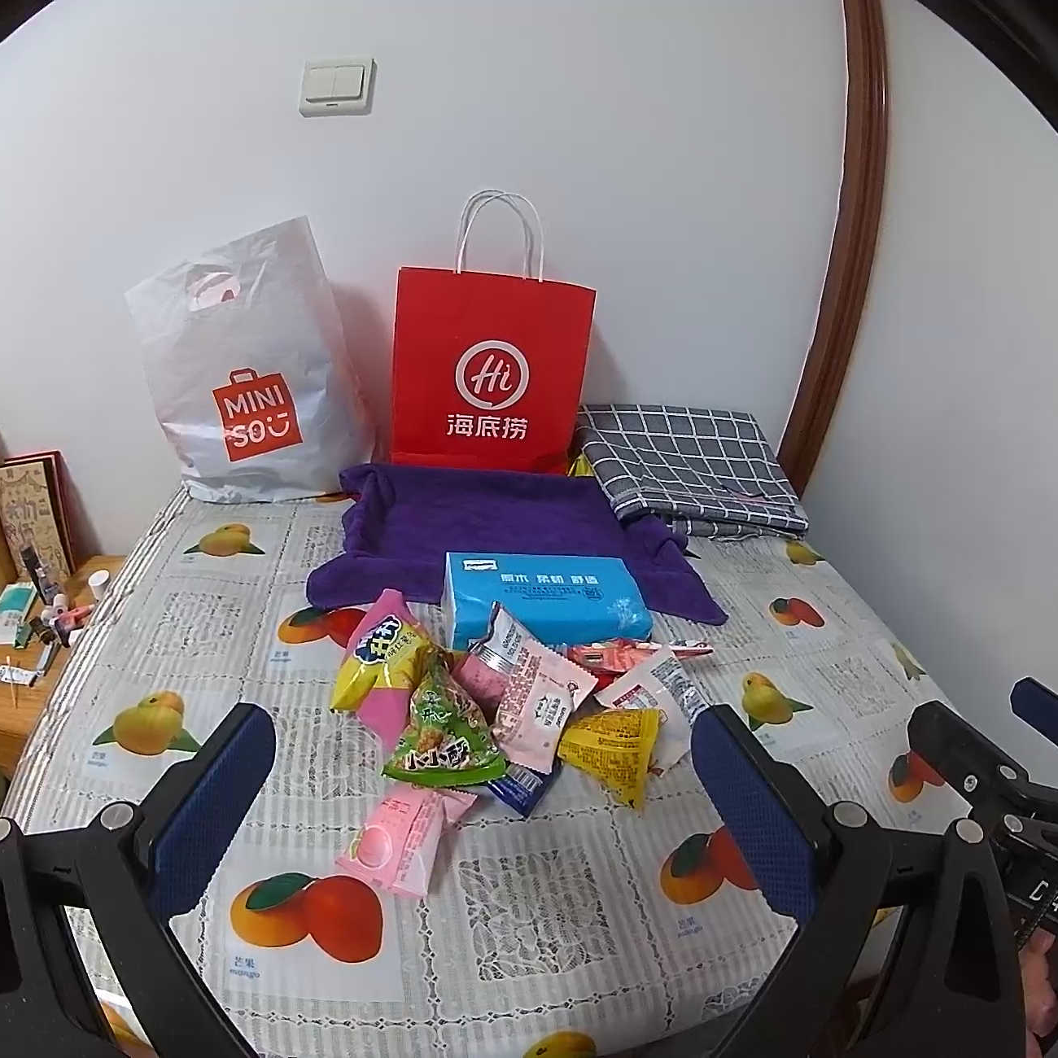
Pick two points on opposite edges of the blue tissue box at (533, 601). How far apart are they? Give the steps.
True size: about 15.6 cm
Endpoints: (443, 601), (642, 601)
Size in pixels = 642 - 443 = 199 px
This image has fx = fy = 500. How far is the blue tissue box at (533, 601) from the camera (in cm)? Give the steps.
Depth = focal length * true size / size in pixels = 500 * 15.6 / 199 = 39.2 cm
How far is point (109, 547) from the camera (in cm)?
71.0
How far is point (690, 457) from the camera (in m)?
0.680
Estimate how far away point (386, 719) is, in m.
0.304
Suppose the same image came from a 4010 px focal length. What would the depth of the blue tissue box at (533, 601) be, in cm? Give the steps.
Depth = focal length * true size / size in pixels = 4010 * 15.6 / 199 = 314.4 cm
